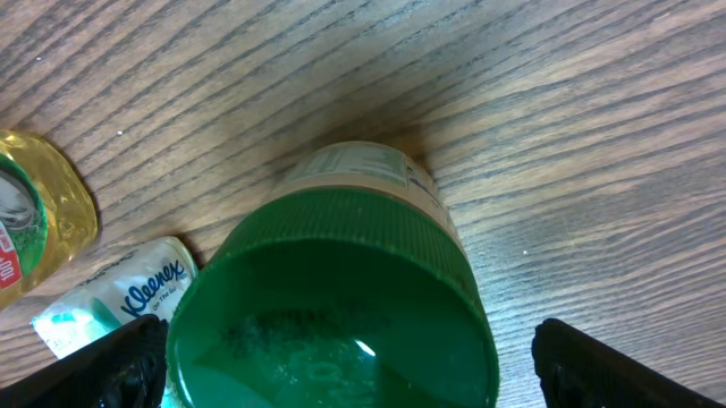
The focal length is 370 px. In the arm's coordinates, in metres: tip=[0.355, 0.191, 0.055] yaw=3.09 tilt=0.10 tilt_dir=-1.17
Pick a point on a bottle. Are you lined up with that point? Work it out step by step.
Bottle: pixel (49, 221)
Spot straight below the gripper: (359, 337)
Gap right in the picture ≈ -0.118 m
Gap up in the picture ≈ 0.012 m
Picture right, in the arm's axes = (cos(yaw), sin(yaw)) = (cos(3.09), sin(3.09)) = (-0.999, 0.052)
Picture up, in the arm's axes = (-sin(yaw), cos(yaw)) = (-0.052, -0.999)
Move = gap right * picture right + gap up * picture up = -0.118 * (-0.999, 0.052) + 0.012 * (-0.052, -0.999) = (0.117, -0.018) m
New position = tip + move = (0.355, 0.191) + (0.117, -0.018) = (0.472, 0.173) m
Length of the move = sqrt(0.117^2 + (-0.018)^2) = 0.118 m
Lined up (within 0.02 m)? 0.118 >= 0.02, so no
